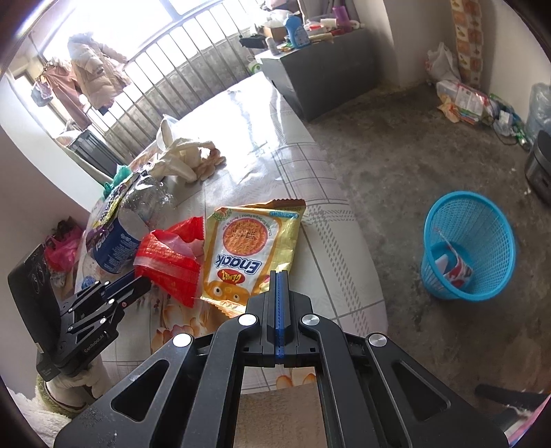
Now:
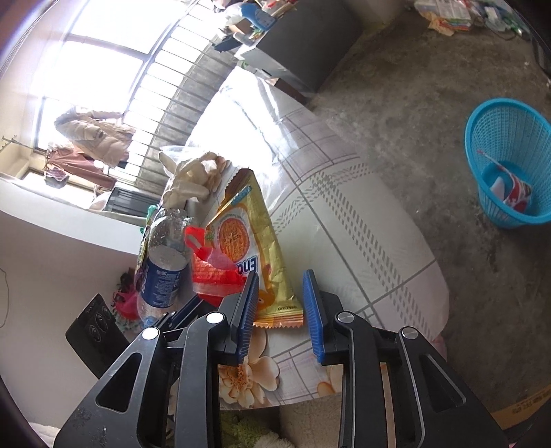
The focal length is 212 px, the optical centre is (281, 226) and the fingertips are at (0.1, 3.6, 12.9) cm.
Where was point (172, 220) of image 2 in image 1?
[157, 191]
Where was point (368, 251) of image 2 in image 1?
[342, 278]
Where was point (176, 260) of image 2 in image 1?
[140, 229]
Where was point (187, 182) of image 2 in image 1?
[178, 159]
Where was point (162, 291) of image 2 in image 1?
[118, 256]
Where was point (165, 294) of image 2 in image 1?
[118, 260]
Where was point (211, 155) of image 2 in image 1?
[211, 145]
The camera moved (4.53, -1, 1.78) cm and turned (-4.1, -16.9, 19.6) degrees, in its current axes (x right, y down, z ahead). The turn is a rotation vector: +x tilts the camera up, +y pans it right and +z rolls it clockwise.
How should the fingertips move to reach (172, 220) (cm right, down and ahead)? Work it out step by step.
In image 1: (157, 191)
Lens distortion: too large to triangulate
Estimated depth: about 23.7 cm
Right of the camera: about -13.5 cm
Down from the camera: about -0.8 cm
Offset = (right, down, depth) - fingertips = (-13.5, -0.8, 23.7) - (0.1, 3.6, 12.9) = (-13.6, -4.4, 10.8) cm
Is that point where the fingertips would close? no
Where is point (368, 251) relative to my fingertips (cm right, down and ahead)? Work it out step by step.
In image 1: (342, 278)
Lens distortion: small
With the camera's turn undone = (342, 278) rotated by (4.1, 16.9, -19.6) degrees = (430, 231)
Shift in x = 430 - 368 = 62 px
Pixels from centre = 430 - 281 = 149 px
Depth = (focal length * move right - pixels from centre * move ahead) / shift = (212 * 4.53 - 149 * 1.78) / 62 = (960.36 - 265.22) / 62 = 695.14 / 62 = 11.2 cm
Right of the camera: about 4.9 cm
Down from the camera: about 1.4 cm
Offset = (right, down, depth) - fingertips = (4.9, 1.4, 11.2) - (0.1, 3.6, 12.9) = (4.8, -2.2, -1.7) cm
Is that point where the fingertips would close? no
